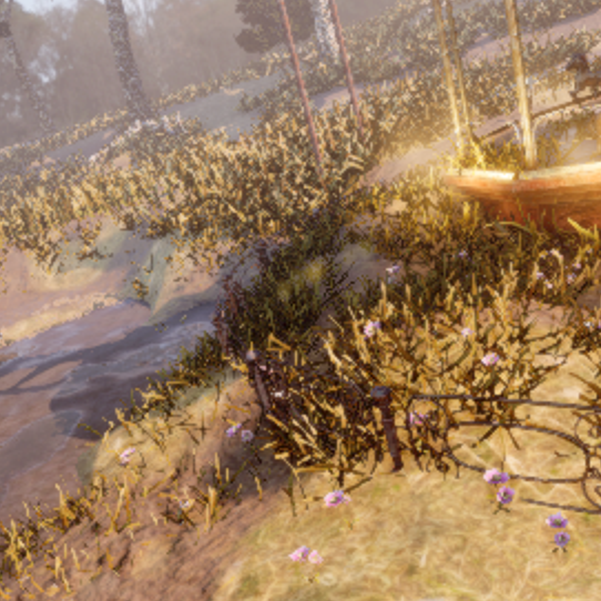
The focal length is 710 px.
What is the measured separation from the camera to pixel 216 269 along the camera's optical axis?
1632 centimetres

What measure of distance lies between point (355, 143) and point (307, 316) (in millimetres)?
10995

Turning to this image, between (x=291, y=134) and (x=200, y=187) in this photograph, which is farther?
(x=291, y=134)

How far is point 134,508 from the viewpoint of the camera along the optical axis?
21.9 feet

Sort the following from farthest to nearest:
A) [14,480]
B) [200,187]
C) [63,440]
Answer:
[200,187]
[63,440]
[14,480]

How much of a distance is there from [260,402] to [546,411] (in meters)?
3.05

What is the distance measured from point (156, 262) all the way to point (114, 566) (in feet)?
41.2

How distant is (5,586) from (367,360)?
4337mm

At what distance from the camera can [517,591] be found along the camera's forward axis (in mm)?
4295

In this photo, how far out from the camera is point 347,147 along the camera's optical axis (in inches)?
803

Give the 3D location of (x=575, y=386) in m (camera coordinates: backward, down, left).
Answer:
(-6.16, 0.77, -2.30)

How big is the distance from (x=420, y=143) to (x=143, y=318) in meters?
8.64

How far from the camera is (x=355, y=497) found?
5642mm

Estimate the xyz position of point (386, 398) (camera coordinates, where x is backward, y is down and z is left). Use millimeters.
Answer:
(-5459, 775, -646)

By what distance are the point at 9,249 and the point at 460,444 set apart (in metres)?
20.2

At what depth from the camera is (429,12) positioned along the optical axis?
49.4m

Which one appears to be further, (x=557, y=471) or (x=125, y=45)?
(x=125, y=45)

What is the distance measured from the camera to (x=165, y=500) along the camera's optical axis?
719 cm

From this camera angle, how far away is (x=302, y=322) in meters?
9.56

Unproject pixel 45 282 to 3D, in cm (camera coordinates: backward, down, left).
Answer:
(-2138, -46, 784)

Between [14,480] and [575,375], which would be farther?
[14,480]

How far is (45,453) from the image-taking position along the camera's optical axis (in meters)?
9.83

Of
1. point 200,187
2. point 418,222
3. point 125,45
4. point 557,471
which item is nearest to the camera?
point 557,471
